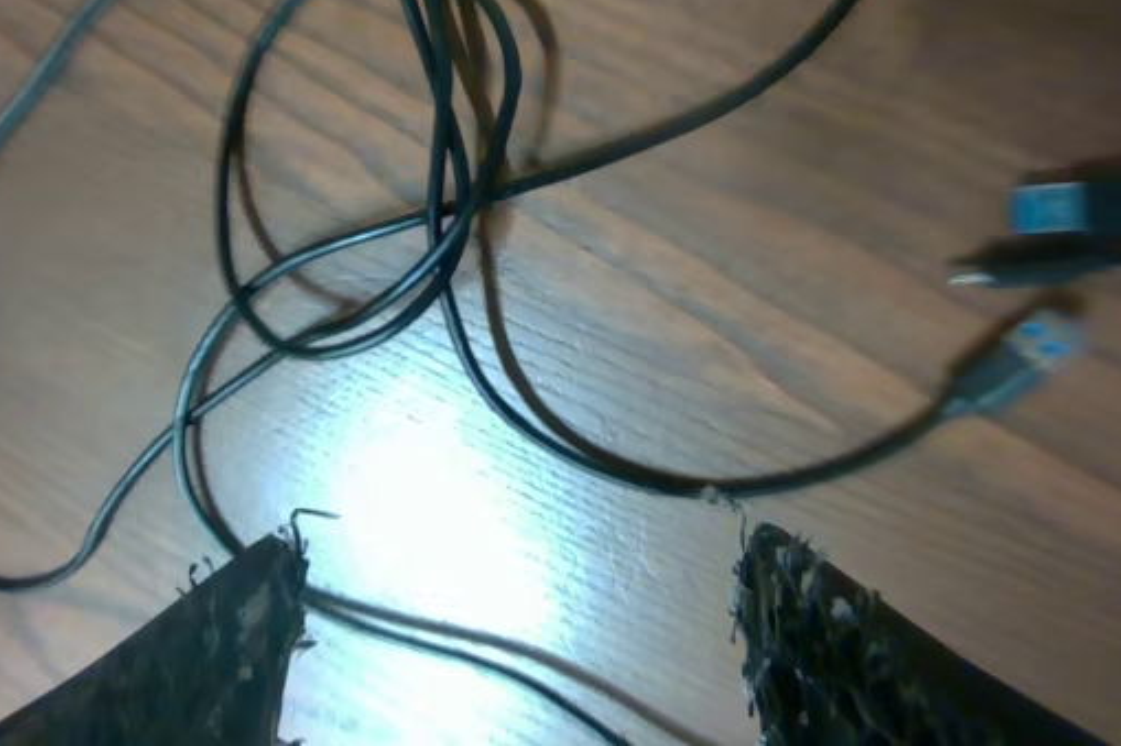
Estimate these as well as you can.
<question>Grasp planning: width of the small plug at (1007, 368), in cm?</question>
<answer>1.6 centimeters</answer>
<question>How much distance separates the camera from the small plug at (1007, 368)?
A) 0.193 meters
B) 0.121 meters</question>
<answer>A) 0.193 meters</answer>
